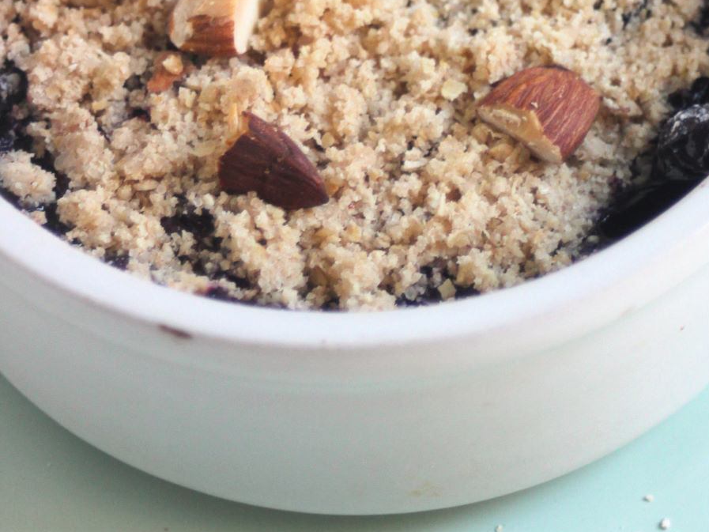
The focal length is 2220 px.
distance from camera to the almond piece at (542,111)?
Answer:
roughly 23 cm
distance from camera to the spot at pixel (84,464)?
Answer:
roughly 23 cm
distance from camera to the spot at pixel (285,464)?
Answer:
roughly 22 cm
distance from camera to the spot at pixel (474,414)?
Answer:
roughly 21 cm
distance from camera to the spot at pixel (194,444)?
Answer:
roughly 22 cm
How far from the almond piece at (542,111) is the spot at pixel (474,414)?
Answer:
roughly 3 cm
